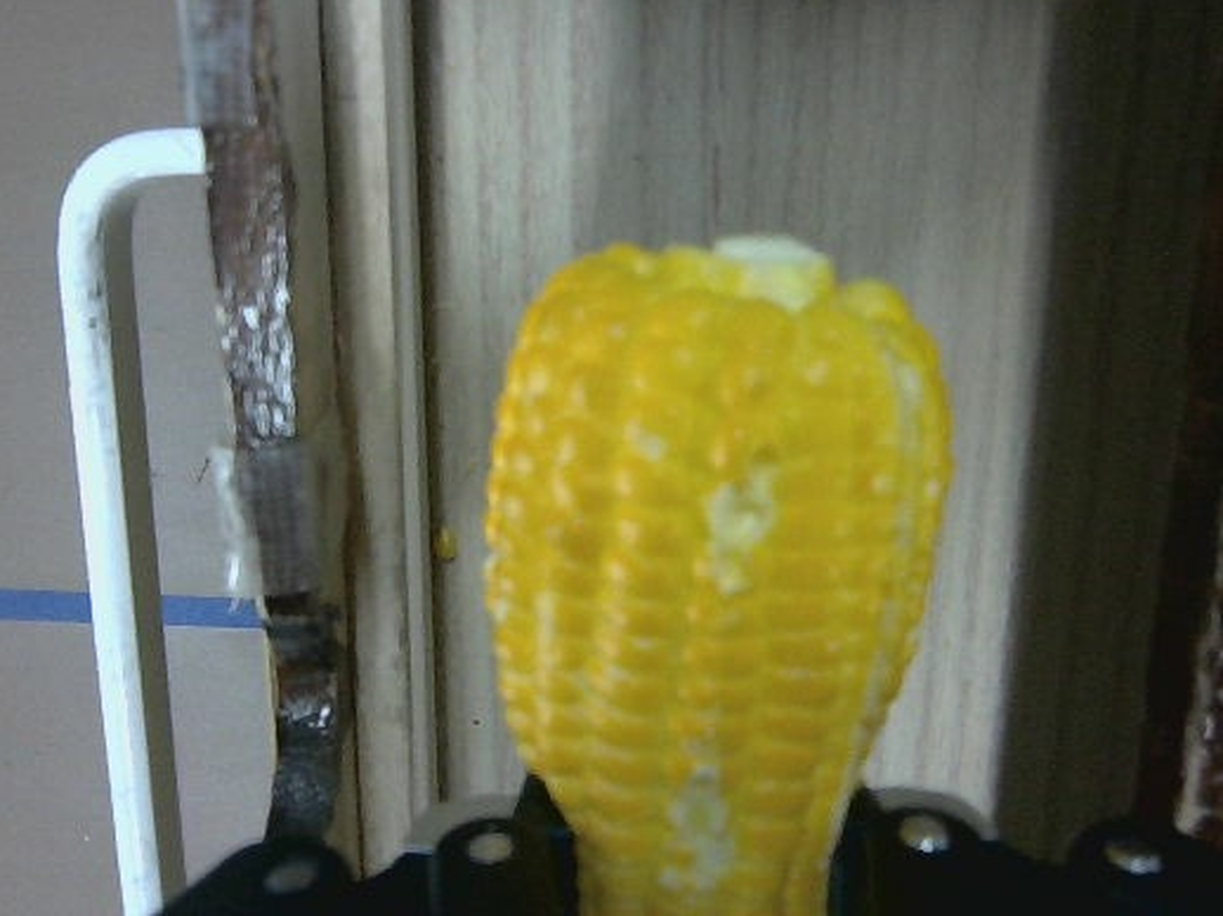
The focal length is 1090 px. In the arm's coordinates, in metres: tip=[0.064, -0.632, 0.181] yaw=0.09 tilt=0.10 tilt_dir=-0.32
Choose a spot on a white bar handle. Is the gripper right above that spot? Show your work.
White bar handle: at (102, 194)
Spot straight below the gripper: (674, 746)
Offset right in the picture ≈ -0.085 m
Offset up in the picture ≈ 0.081 m
Picture right, in the arm's axes = (cos(yaw), sin(yaw)) = (cos(0.09), sin(0.09)) = (0.996, 0.090)
Picture up, in the arm's axes = (-sin(yaw), cos(yaw)) = (-0.090, 0.996)
Move = offset right × picture right + offset up × picture up = -0.085 × (0.996, 0.090) + 0.081 × (-0.090, 0.996) = (-0.092, 0.073) m
New position = tip + move = (0.064, -0.632) + (-0.092, 0.073) = (-0.028, -0.559) m
Length of the move = √((-0.092)² + 0.073²) = 0.117 m
Lined up (within 0.02 m)? 0.117 ≥ 0.02, so no
